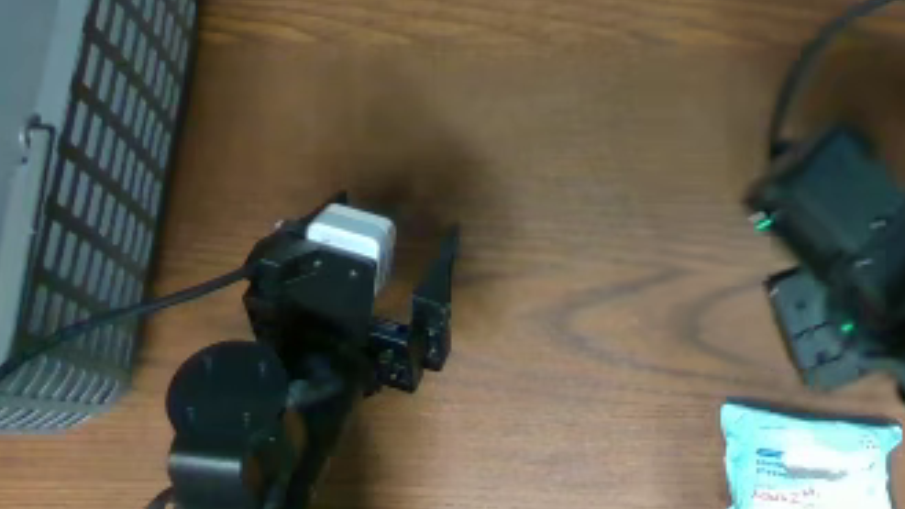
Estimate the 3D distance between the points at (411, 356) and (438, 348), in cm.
3.2
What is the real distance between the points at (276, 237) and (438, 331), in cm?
11.0
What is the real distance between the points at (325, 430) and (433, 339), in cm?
8.2
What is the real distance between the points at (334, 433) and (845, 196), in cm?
32.4
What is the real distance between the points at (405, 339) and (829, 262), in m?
0.259
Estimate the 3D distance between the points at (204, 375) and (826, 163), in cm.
31.8
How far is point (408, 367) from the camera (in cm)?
72.6
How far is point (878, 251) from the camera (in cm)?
55.6
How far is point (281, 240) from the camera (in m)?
0.734
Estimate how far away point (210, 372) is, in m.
0.613
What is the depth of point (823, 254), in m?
0.578
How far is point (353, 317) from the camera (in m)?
0.710
